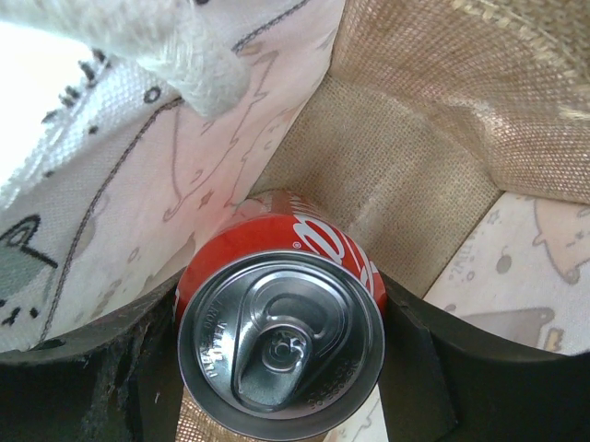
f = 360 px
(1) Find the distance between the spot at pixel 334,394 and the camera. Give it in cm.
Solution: Close to 9.9 centimetres.
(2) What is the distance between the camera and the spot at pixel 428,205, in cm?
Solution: Looks like 20.2 centimetres.
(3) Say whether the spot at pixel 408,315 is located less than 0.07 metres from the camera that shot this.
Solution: No.
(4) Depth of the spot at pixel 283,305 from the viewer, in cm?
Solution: 9.5 centimetres.
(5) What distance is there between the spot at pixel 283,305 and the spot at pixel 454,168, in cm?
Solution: Around 14.8 centimetres, point to point.
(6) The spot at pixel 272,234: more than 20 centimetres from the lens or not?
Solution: No.
